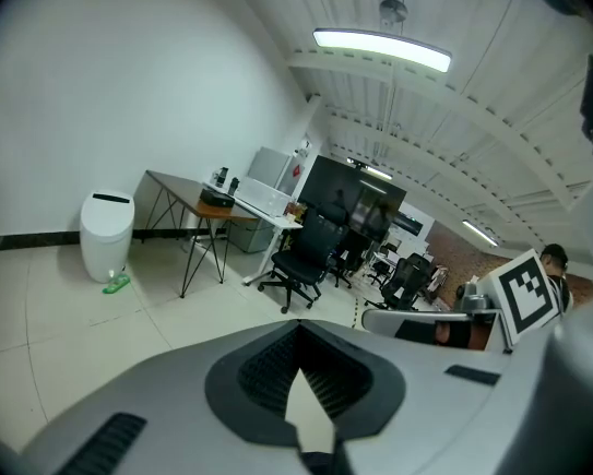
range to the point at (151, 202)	130 centimetres
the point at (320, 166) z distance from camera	206 centimetres
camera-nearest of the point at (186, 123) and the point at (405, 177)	the point at (186, 123)
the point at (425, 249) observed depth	464 centimetres
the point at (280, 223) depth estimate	153 centimetres
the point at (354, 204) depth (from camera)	193 centimetres
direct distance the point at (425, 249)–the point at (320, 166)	488 centimetres
